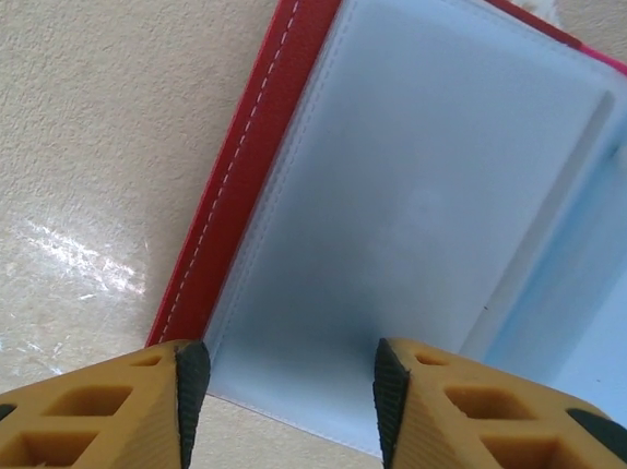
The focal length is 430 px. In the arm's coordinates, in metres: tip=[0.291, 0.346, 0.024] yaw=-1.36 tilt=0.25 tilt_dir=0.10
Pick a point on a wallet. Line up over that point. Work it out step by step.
Wallet: at (427, 141)
Spot straight below the gripper: (288, 359)
Offset right in the image ~ 0.027 m
Offset up in the image ~ 0.046 m
Image right, in the arm's axes = (cos(yaw), sin(yaw)) = (cos(-1.36), sin(-1.36)) = (0.209, -0.978)
Image up, in the arm's axes = (-sin(yaw), cos(yaw)) = (0.978, 0.209)
Move = offset right * image right + offset up * image up = 0.027 * (0.209, -0.978) + 0.046 * (0.978, 0.209) = (0.051, -0.017) m
Goal = tip + move = (0.291, 0.346) + (0.051, -0.017) = (0.342, 0.329) m
Length of the move = sqrt(0.051**2 + (-0.017)**2) = 0.054 m
Lined up before moving (within 0.02 m)? 0.054 >= 0.02, so no
